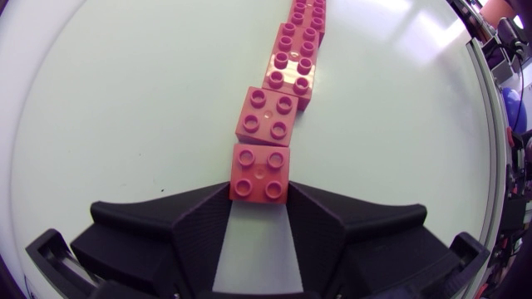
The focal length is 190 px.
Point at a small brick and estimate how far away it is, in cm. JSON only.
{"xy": [261, 162], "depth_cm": 9.5}
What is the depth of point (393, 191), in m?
0.112
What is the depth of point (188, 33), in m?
0.149
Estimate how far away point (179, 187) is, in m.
0.116
